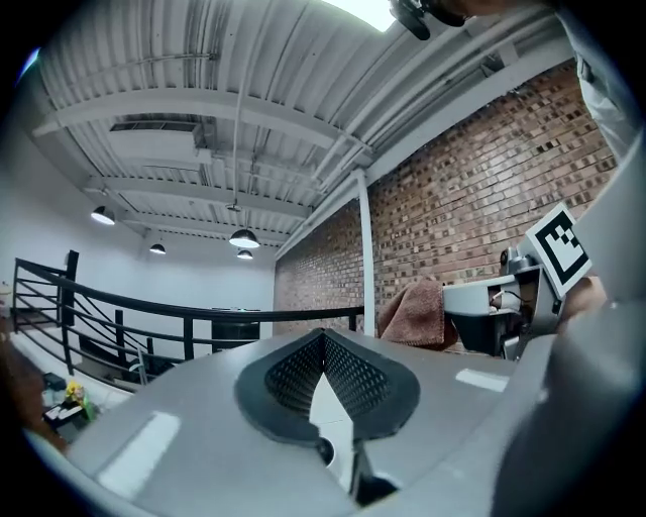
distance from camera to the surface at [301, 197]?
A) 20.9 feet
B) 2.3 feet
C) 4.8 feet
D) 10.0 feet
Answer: D
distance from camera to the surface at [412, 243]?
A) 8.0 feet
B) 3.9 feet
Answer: B
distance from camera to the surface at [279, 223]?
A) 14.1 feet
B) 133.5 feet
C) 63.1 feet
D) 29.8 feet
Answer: A
